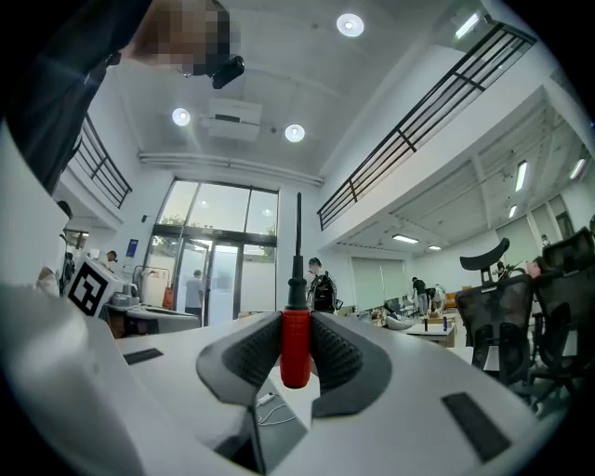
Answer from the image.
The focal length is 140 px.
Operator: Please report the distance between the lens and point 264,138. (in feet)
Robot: ~12.1 feet
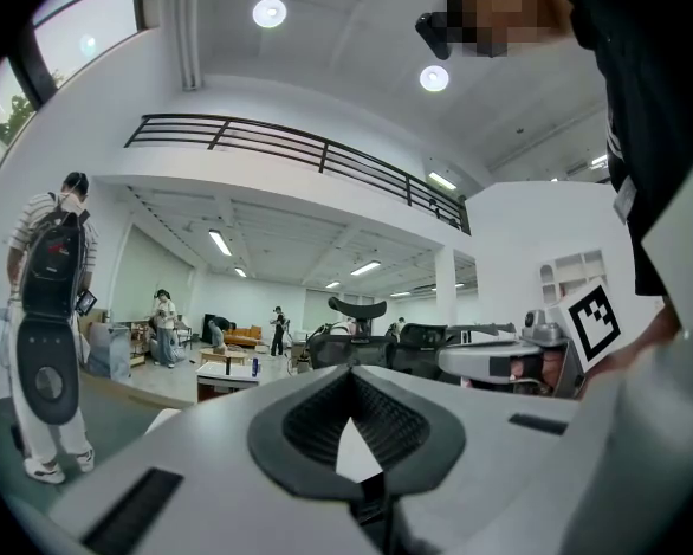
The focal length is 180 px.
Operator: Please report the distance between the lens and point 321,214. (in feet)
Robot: ~7.9 feet
